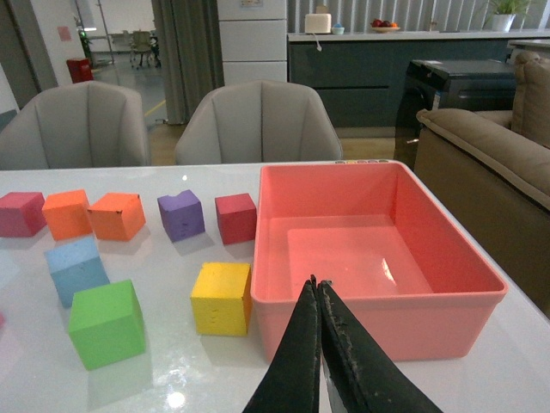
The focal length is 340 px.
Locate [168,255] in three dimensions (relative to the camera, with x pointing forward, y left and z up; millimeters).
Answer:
(556, 173, -72)

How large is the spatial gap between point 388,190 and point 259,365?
0.383m

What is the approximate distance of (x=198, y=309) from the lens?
38.6 cm

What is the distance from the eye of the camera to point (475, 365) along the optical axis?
1.211ft

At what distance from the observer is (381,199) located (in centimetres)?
61.9

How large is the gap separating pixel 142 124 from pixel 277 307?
886 mm

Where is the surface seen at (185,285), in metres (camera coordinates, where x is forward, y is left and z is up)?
(0.491, 0.130, -0.107)

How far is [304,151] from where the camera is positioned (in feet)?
3.356

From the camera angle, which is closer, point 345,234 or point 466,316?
point 466,316

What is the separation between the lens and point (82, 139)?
1.078m

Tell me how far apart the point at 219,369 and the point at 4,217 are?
488 millimetres

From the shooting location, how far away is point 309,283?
0.308 ft

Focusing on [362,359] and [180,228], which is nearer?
[362,359]

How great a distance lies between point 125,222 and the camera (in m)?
0.570

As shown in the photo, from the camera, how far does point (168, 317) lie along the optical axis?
0.436 meters

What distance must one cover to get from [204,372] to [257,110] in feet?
2.781

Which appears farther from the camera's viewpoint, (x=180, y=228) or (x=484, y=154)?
(x=484, y=154)

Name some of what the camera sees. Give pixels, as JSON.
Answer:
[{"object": "salmon bin", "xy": [378, 311]}]
